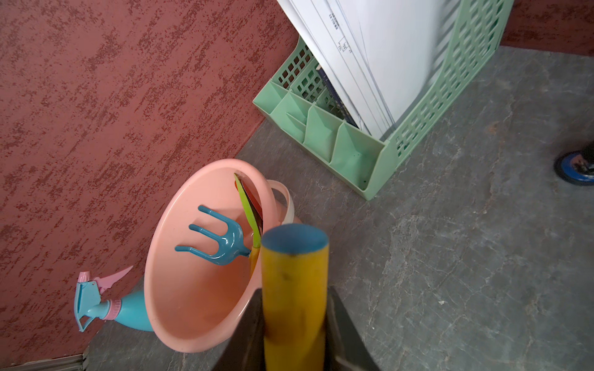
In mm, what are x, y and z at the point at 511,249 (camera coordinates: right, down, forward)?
(271, 79, 257)

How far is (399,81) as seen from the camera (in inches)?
11.71

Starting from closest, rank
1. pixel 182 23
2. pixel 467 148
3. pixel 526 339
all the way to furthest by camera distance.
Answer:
pixel 526 339 < pixel 467 148 < pixel 182 23

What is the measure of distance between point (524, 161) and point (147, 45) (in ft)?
2.07

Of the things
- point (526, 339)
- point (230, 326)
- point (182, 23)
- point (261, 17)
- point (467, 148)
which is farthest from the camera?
point (261, 17)

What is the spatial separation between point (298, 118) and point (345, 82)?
219mm

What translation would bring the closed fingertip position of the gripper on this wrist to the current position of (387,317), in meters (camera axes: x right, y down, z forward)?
(0.131, 0.127, 0.196)

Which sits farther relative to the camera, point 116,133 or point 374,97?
point 116,133

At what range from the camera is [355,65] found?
26.8 cm

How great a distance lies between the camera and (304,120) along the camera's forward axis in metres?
0.50

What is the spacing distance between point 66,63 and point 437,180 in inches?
24.38

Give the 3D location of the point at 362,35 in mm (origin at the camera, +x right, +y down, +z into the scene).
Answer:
(82, -162, 247)

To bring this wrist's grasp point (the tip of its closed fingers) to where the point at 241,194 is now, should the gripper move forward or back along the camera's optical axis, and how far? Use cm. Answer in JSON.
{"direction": "forward", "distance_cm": 21.3}

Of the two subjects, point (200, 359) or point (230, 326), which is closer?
point (230, 326)

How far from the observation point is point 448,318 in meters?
0.26

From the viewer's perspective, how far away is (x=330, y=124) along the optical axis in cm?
40.1

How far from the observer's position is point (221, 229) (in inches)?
14.41

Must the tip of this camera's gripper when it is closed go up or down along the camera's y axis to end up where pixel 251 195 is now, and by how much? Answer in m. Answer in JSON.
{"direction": "up", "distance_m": 0.032}

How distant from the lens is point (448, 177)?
12.58 inches

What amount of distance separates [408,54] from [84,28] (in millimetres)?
497

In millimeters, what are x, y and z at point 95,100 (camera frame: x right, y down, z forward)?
(-361, -138, 378)

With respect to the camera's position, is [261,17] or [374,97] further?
[261,17]

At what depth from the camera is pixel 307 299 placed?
0.231 ft

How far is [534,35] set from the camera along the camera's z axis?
0.34 metres

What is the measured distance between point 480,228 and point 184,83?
57.9cm

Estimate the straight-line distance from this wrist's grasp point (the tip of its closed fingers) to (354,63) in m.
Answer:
0.27

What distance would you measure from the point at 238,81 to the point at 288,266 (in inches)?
21.38
